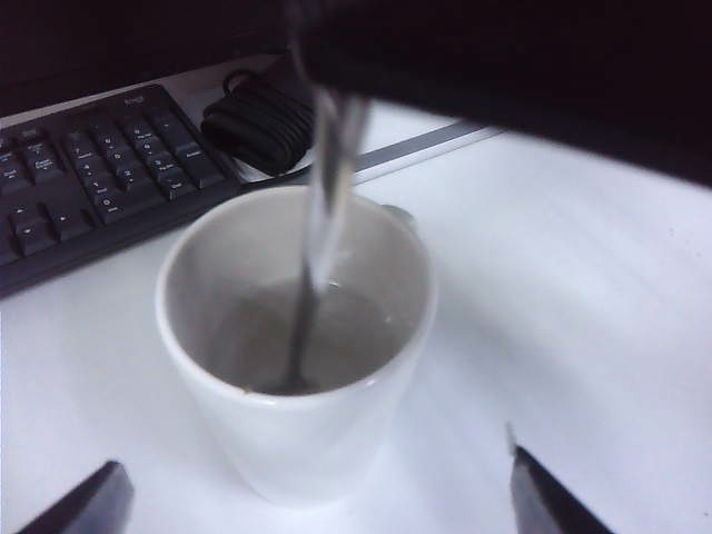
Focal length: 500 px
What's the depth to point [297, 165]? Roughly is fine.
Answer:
14in
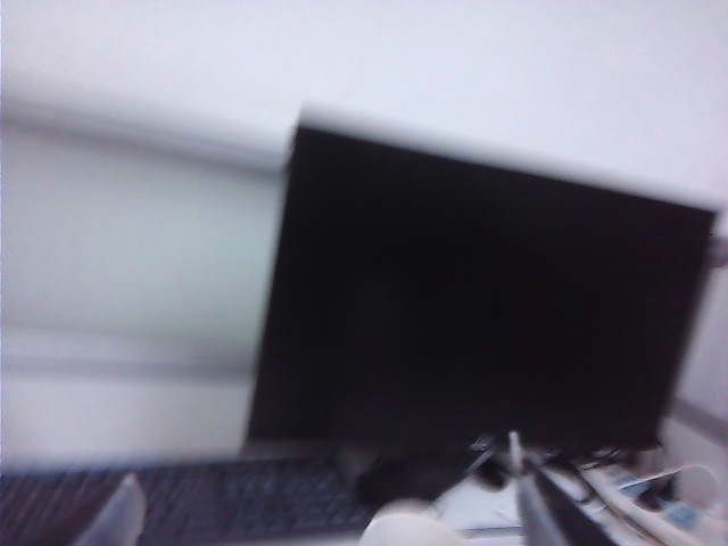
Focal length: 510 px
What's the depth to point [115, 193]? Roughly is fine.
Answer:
23in
